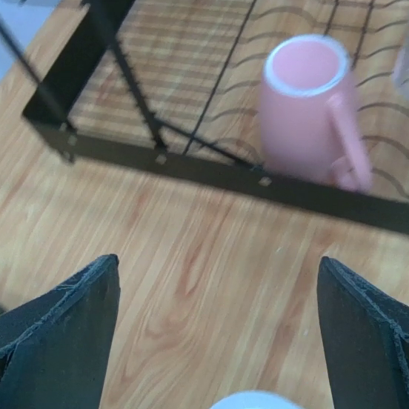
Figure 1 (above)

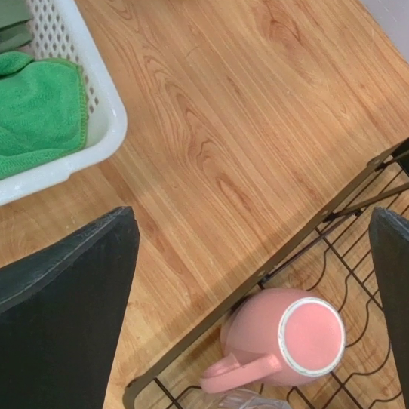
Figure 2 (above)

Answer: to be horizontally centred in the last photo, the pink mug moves left.
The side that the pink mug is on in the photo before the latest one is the right.
